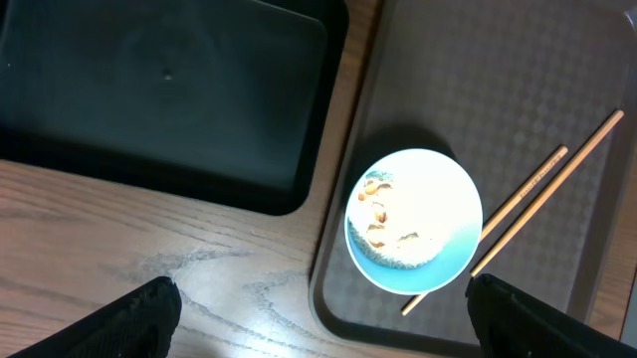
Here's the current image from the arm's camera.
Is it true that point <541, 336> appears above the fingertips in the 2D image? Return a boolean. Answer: False
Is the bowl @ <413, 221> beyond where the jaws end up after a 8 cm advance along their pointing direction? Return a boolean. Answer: True
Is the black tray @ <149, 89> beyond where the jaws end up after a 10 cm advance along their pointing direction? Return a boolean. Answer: True
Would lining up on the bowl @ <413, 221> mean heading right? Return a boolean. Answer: True
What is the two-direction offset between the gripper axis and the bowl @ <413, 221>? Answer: Right by 8.5 cm; down by 9.3 cm
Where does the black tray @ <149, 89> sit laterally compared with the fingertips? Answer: Left by 14.3 cm
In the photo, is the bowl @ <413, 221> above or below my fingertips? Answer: Above
